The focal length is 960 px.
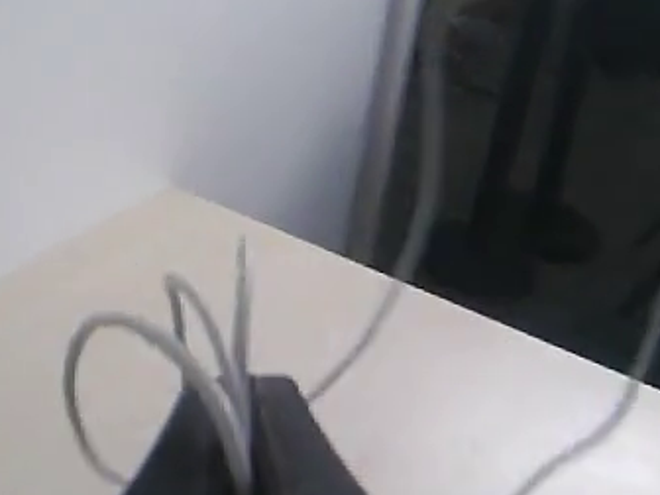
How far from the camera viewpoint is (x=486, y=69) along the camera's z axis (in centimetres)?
331.1

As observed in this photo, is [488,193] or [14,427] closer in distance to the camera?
[14,427]

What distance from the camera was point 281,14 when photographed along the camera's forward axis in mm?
1097

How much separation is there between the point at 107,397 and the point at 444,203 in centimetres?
210.3

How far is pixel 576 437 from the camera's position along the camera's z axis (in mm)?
783

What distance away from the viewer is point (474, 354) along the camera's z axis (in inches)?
33.69

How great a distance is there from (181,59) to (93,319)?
1.008 feet

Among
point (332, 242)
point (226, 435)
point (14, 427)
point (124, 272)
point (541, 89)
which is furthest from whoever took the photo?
point (541, 89)

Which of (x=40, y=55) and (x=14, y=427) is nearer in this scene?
(x=14, y=427)

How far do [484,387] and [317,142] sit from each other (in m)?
0.59

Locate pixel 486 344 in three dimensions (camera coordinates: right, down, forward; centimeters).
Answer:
(13.5, 8.4, 87.1)

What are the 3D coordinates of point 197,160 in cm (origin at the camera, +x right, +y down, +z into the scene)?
(-14.6, -9.6, 105.6)

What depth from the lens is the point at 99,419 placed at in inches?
27.67

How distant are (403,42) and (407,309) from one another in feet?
1.95

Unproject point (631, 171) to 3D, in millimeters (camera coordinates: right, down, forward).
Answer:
(915, -236, 3083)

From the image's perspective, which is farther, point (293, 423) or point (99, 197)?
point (99, 197)

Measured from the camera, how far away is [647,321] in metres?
2.35

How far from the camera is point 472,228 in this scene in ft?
8.22

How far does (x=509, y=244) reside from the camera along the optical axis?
2566 millimetres

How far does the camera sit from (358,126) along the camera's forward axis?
144.0 centimetres

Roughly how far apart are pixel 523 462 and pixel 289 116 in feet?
1.99

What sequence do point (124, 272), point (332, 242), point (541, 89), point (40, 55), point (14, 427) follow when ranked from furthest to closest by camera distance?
point (541, 89), point (332, 242), point (124, 272), point (40, 55), point (14, 427)

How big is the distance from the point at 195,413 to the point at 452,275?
2.31 metres
